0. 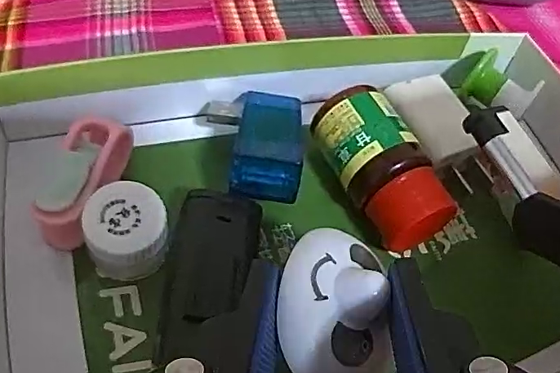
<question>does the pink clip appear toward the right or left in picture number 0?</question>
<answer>Left.</answer>
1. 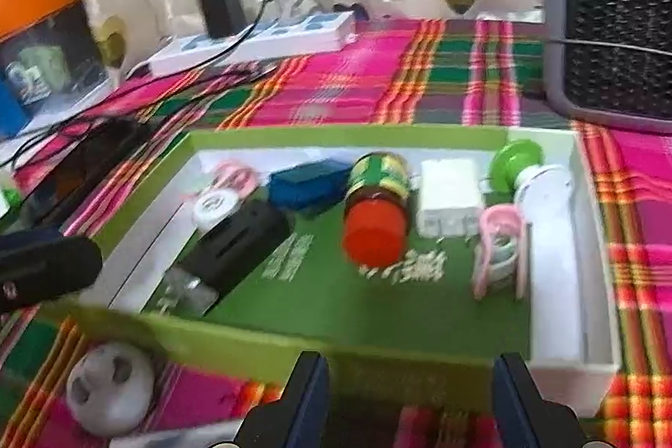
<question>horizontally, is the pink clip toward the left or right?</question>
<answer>Right.</answer>
